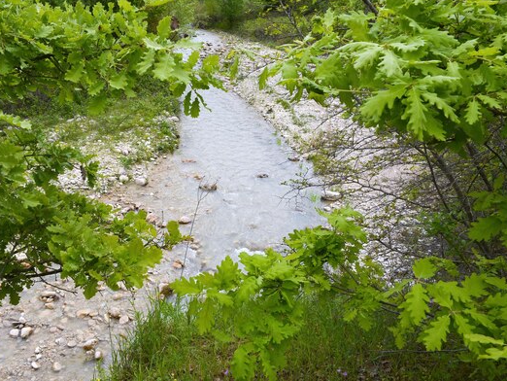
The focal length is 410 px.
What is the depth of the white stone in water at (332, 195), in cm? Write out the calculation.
Endpoints: (321, 195), (341, 197)
Actual span: about 36.7 cm
Span in pixels = sqrt((341 - 321)^2 + (197 - 195)^2) = 20 px
Distance = focal length * actual span / span in pixels = 410 * 36.7 / 20 = 752.4 cm
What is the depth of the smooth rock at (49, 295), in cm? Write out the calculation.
Endpoints: (39, 294), (58, 296)
Actual span: about 23.5 cm
Span in pixels = sqrt((58 - 39)^2 + (296 - 294)^2) = 19 px
Distance = focal length * actual span / span in pixels = 410 * 23.5 / 19 = 507.1 cm
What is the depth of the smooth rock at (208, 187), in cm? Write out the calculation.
Endpoints: (198, 188), (217, 186)
Actual span: about 36.5 cm
Span in pixels = sqrt((217 - 198)^2 + (188 - 186)^2) = 19 px
Distance = focal length * actual span / span in pixels = 410 * 36.5 / 19 = 787.6 cm
